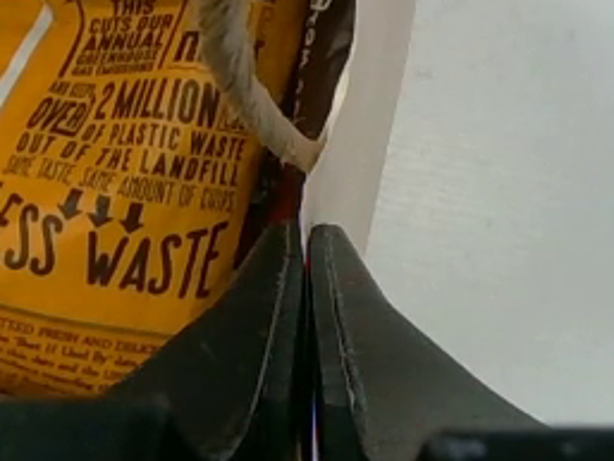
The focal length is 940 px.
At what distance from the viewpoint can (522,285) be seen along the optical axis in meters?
0.441

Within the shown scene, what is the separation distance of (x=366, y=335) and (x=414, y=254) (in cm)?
34.2

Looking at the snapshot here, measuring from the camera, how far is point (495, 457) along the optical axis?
0.110 feet

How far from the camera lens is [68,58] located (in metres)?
0.221

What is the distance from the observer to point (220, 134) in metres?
0.211

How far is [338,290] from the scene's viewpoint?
0.114 m

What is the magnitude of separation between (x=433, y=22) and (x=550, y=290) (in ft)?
0.452

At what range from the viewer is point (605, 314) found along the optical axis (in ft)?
1.453

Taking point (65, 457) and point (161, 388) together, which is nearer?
point (65, 457)

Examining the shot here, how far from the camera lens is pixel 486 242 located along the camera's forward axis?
44.1 cm

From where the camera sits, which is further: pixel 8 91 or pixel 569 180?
pixel 569 180

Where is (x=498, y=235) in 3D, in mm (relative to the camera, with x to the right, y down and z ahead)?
(89, 2, 441)

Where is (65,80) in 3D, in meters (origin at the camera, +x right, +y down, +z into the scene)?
(-0.057, -0.036, 0.219)

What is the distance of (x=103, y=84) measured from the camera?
0.216 meters

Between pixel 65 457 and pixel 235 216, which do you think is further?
pixel 235 216

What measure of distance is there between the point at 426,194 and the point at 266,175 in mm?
228

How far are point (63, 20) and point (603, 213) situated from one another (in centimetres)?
30.1
